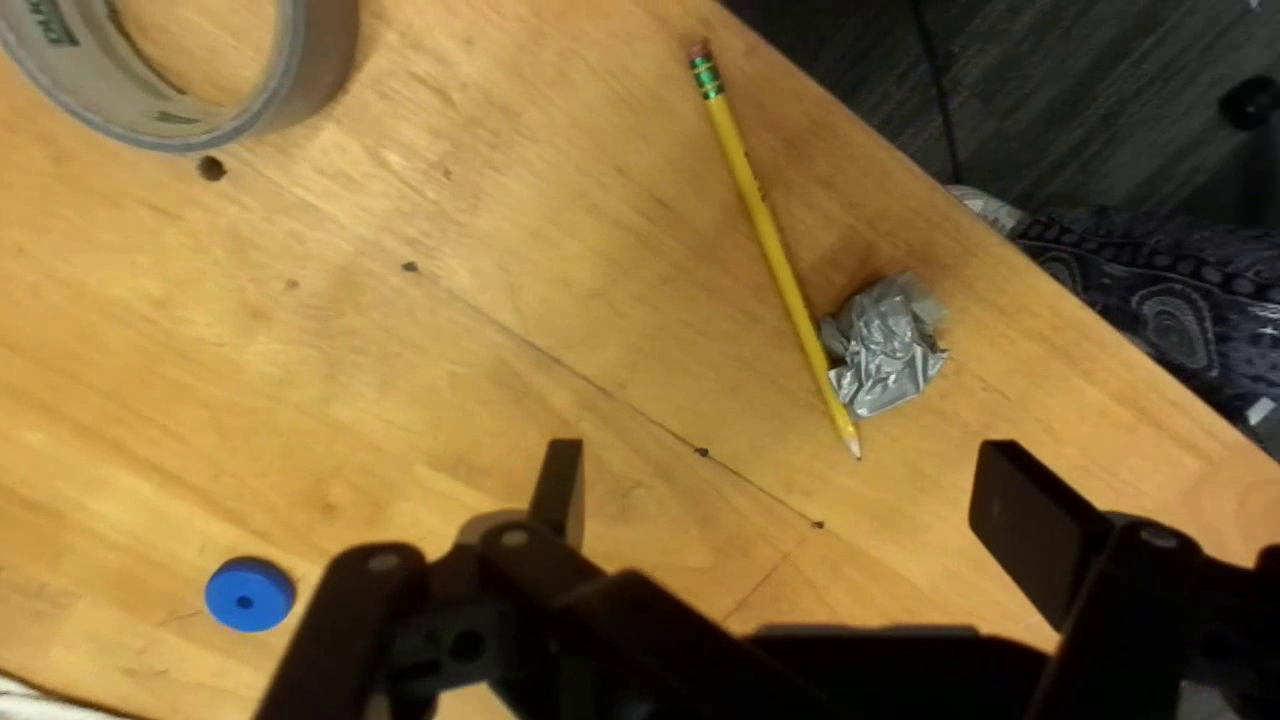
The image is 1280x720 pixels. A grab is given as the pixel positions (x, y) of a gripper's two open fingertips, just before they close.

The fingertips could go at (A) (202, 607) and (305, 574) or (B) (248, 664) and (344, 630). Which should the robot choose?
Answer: A

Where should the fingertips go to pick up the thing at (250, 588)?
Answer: [[193, 561], [311, 619]]

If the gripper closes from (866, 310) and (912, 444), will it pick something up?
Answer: No

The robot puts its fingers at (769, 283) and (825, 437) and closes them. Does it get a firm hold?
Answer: No

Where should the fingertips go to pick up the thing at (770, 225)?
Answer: [[775, 322], [982, 299]]

